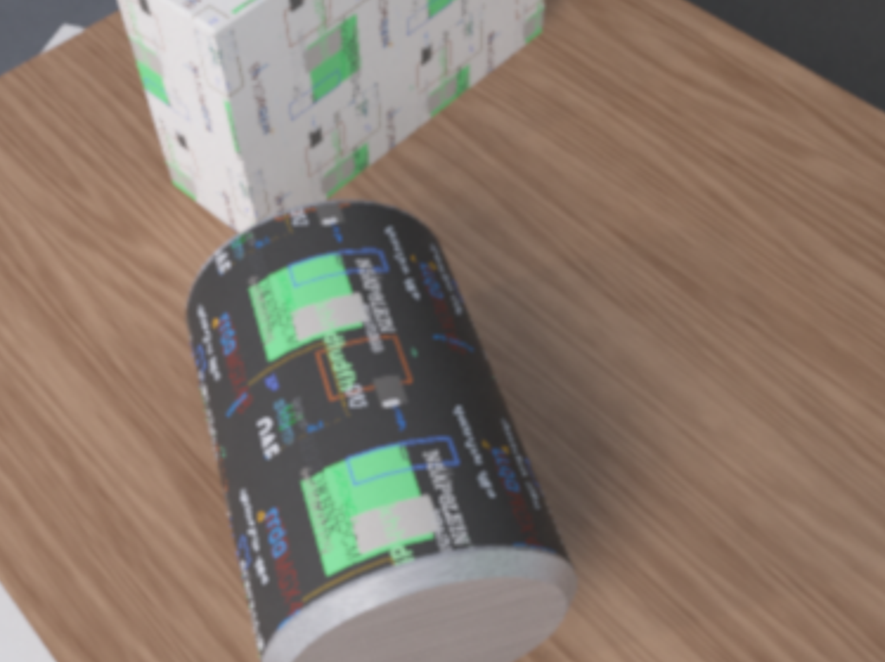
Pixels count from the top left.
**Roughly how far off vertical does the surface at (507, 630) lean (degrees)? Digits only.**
0

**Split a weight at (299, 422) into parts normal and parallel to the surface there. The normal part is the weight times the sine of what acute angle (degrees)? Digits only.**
65

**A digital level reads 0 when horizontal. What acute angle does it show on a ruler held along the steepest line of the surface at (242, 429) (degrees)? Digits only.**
50

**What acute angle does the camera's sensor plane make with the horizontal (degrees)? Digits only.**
37

